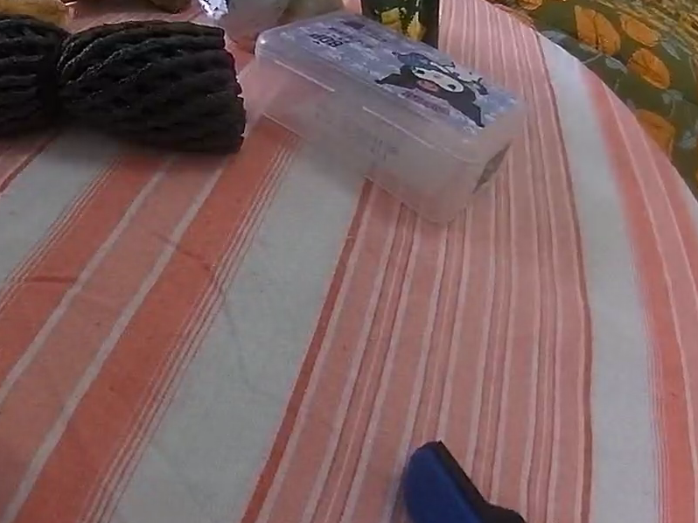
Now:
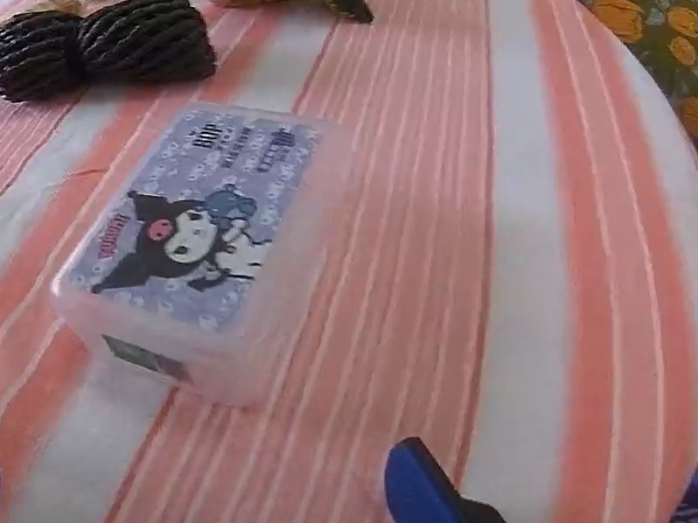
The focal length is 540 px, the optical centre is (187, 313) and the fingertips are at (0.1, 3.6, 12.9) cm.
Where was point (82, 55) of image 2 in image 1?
[62, 89]
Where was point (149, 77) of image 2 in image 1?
[153, 138]
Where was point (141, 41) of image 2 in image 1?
[150, 86]
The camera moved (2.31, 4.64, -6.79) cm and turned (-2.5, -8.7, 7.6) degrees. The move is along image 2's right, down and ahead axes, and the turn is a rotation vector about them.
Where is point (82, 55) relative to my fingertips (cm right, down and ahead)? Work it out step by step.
Same point in image 1: (62, 89)
Lens distortion: large, but it mostly cancels out here
Without the rotation = (62, 89) rotated by (2.5, 8.7, -7.6) degrees = (115, 81)
Parallax in x = 115 - 82 = 33 px
Pixels from centre = 115 - 187 = -72 px
Depth = (focal length * move right - pixels from centre * move ahead) / parallax = (540 * 2.31 - (-72) * (-6.79)) / 33 = (1247.4 - 488.88) / 33 = 758.52 / 33 = 23.0 cm
Right of the camera: about -4.9 cm
Down from the camera: about -12.1 cm
Offset = (right, down, depth) - fingertips = (-4.9, -12.1, 23.0) - (0.1, 3.6, 12.9) = (-5.0, -15.7, 10.1) cm
Would closing now pinch that exact spot? no
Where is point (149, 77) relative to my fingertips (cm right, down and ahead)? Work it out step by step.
Same point in image 1: (153, 138)
Lens distortion: large, but it mostly cancels out here
Without the rotation = (153, 138) rotated by (2.5, 8.7, -7.6) degrees = (210, 113)
Parallax in x = 210 - 149 = 61 px
Pixels from centre = 210 - 187 = 23 px
Depth = (focal length * move right - pixels from centre * move ahead) / parallax = (540 * 2.31 - 23 * (-6.79)) / 61 = (1247.4 - (-156.17)) / 61 = 1403.57 / 61 = 23.0 cm
Right of the camera: about -1.7 cm
Down from the camera: about -10.8 cm
Offset = (right, down, depth) - fingertips = (-1.7, -10.8, 23.0) - (0.1, 3.6, 12.9) = (-1.8, -14.4, 10.1) cm
Would closing now pinch that exact spot? no
